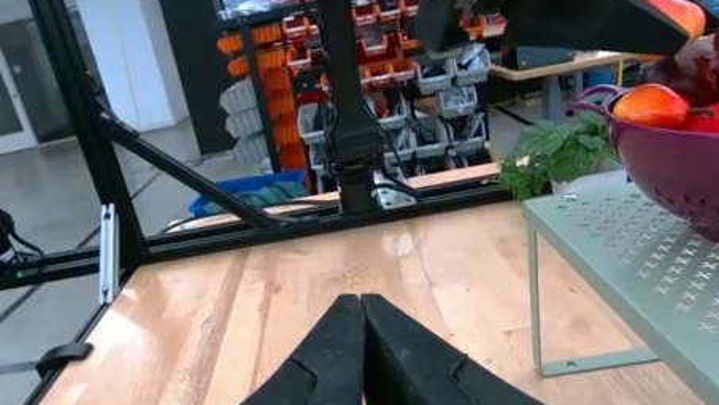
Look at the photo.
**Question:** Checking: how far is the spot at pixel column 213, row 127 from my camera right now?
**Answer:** 465.8 cm

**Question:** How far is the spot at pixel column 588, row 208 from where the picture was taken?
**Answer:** 35.4 cm

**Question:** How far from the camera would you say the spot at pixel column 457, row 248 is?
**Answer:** 66.2 cm

